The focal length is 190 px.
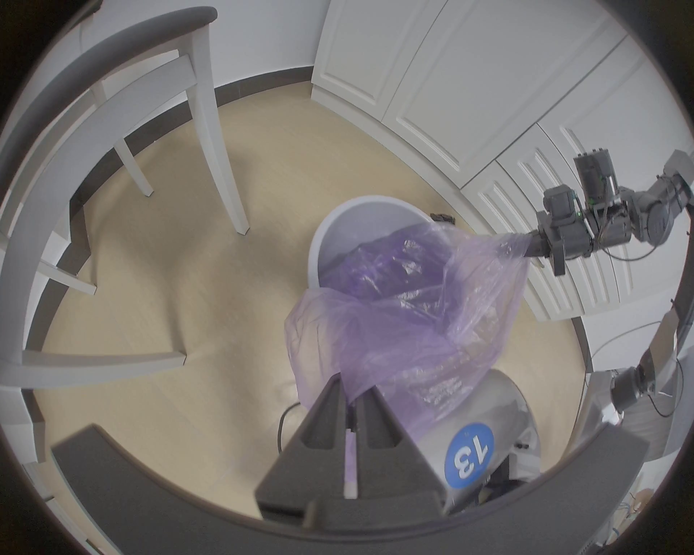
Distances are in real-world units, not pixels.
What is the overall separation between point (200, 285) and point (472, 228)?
37.09 inches

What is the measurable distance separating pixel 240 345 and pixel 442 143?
839 millimetres

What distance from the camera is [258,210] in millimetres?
451

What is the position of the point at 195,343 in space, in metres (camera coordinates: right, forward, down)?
(-0.326, 0.326, 0.139)

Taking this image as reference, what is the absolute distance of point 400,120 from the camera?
538 millimetres

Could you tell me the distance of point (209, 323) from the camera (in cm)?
34.7

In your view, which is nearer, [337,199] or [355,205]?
[355,205]

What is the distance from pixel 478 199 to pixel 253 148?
2.636ft

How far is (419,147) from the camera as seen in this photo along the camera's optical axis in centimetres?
57.3

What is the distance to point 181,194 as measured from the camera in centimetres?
39.7

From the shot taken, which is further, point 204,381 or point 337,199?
point 337,199

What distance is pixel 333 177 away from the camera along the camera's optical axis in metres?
0.549

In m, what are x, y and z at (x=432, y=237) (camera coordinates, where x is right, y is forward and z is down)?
(0.123, 0.249, -0.059)

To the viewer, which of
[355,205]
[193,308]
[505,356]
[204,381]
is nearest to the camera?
[355,205]

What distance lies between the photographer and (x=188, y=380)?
0.298 meters

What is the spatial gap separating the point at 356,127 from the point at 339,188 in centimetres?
39.9

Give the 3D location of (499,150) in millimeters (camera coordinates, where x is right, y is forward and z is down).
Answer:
(472, 398, -397)

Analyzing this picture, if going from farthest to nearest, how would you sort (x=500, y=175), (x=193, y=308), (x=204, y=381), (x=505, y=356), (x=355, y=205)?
(x=505, y=356) → (x=500, y=175) → (x=193, y=308) → (x=204, y=381) → (x=355, y=205)

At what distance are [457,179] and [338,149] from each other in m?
0.449

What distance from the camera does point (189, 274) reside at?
14.17 inches

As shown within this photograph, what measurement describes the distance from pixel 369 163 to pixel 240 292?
0.601m

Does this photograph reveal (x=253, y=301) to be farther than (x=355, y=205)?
Yes

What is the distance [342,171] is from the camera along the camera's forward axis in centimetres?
56.8
